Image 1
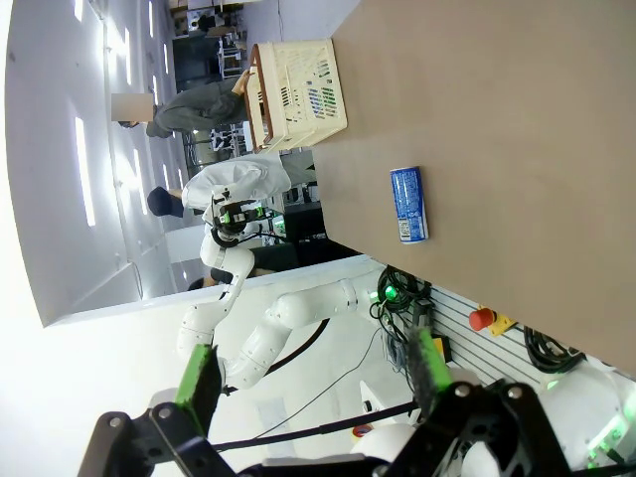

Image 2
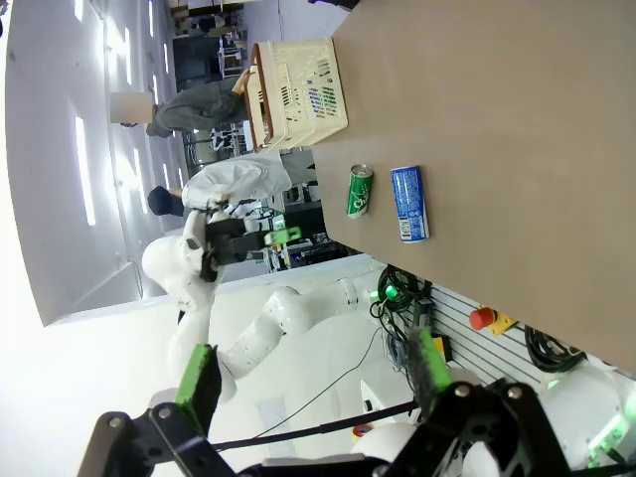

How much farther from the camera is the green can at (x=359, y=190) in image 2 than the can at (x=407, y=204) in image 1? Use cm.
21.4 cm.
